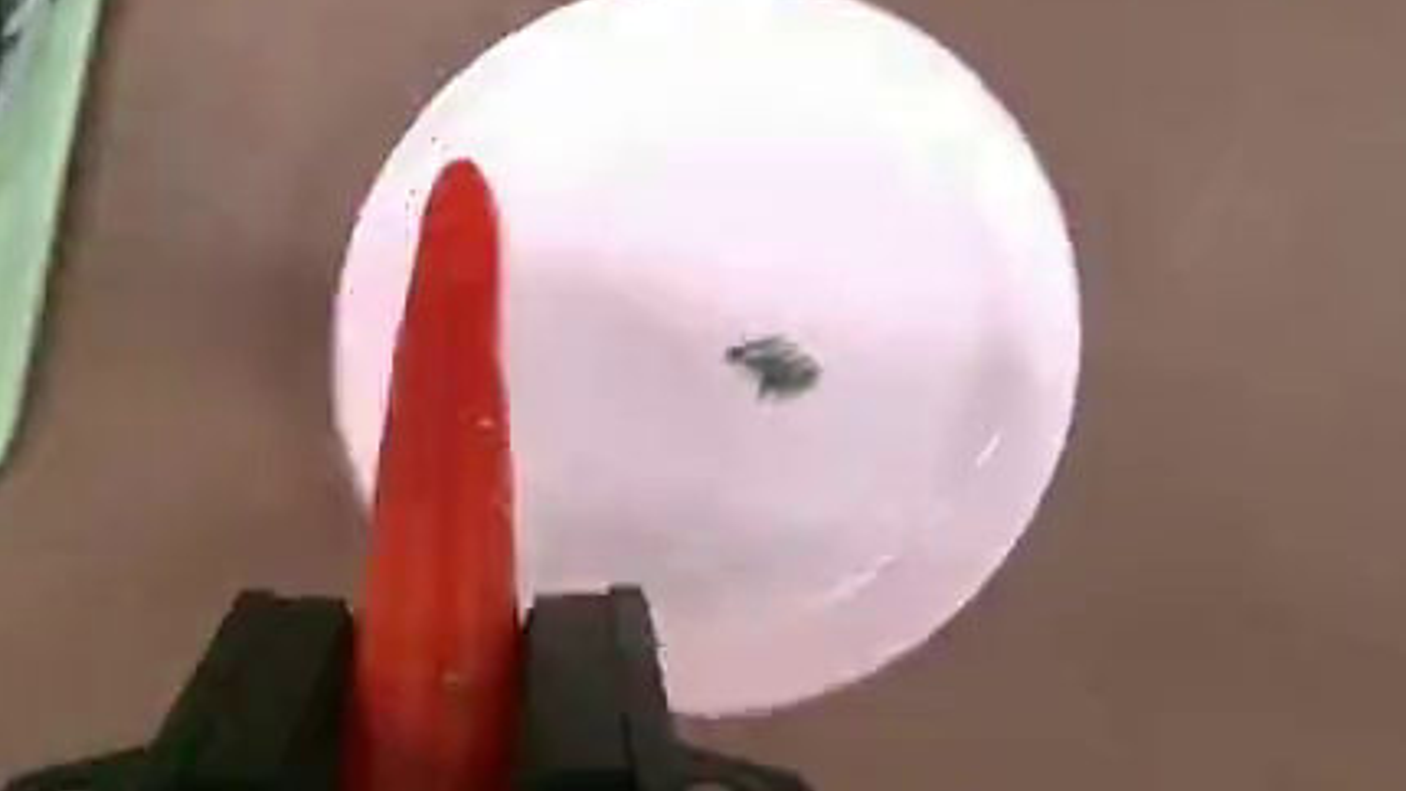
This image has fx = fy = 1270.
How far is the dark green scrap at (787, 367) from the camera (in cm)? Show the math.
Physical size ≈ 2.1 cm
Edges: (737, 367), (819, 367)
Size in pixels = 819 - 737 = 82 px
Depth = focal length · physical size / size in pixels = 1270 · 2.1 / 82 = 32.5 cm
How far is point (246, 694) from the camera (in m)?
0.12
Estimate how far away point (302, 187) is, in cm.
32.3
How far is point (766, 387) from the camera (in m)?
0.33
